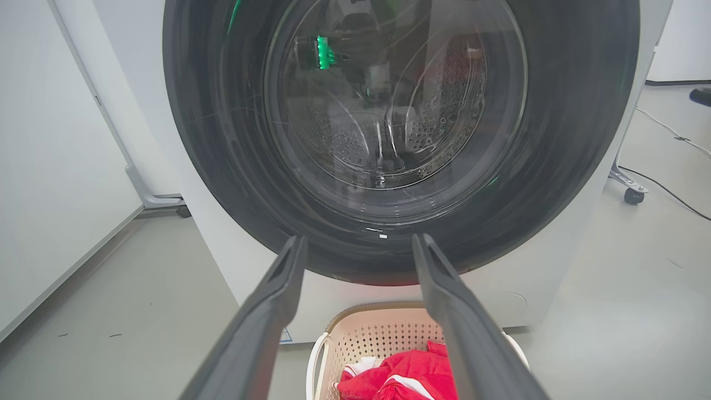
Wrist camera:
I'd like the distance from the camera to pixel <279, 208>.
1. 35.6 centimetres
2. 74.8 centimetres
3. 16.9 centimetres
1
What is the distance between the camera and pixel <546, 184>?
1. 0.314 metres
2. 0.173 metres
1
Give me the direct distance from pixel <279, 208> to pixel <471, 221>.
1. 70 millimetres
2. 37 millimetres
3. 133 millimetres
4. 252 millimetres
4
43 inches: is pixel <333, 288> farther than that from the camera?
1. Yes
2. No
2
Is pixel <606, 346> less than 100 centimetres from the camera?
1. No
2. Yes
2
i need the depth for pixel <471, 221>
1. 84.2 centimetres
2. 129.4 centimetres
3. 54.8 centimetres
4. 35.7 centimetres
4
